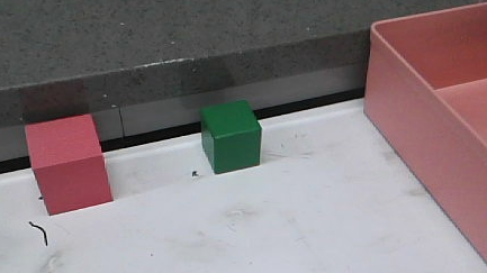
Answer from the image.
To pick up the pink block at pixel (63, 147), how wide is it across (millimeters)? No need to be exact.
57 millimeters
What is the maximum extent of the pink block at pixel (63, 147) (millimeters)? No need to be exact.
82 millimeters
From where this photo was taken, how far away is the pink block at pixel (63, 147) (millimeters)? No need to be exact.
485 millimeters
